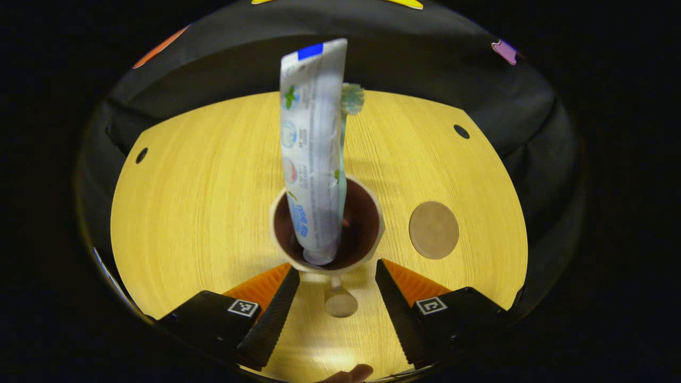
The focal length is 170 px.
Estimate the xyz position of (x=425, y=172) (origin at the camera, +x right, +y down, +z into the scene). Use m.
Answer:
(0.146, -0.045, 0.258)

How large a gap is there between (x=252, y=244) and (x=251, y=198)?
0.223 ft

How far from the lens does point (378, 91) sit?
34.1 cm

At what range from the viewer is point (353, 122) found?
0.944 feet

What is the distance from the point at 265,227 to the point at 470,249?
31.6 centimetres

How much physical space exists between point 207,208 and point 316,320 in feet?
0.730

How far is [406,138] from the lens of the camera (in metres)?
0.286

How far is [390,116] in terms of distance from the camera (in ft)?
1.019

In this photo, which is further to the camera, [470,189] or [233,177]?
[470,189]

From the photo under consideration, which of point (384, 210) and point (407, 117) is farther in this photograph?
point (407, 117)

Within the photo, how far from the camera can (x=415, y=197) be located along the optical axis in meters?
0.235

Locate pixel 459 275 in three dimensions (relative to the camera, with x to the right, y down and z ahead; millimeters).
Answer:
(188, 142, 187)

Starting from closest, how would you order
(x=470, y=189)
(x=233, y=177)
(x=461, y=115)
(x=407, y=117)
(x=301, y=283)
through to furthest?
1. (x=301, y=283)
2. (x=233, y=177)
3. (x=470, y=189)
4. (x=407, y=117)
5. (x=461, y=115)

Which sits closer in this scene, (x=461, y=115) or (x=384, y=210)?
(x=384, y=210)

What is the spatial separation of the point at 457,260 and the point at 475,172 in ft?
0.726

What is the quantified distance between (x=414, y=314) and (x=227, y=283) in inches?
8.20

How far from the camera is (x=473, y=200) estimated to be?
0.810 ft

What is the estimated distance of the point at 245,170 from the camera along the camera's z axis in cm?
22.0

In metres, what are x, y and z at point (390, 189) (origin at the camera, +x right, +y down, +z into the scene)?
(0.074, -0.010, 0.236)

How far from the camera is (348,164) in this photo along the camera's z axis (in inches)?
9.69

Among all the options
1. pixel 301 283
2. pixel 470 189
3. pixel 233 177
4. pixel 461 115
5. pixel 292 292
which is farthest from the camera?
pixel 461 115

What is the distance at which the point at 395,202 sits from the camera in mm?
228

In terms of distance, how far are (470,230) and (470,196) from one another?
0.074 m
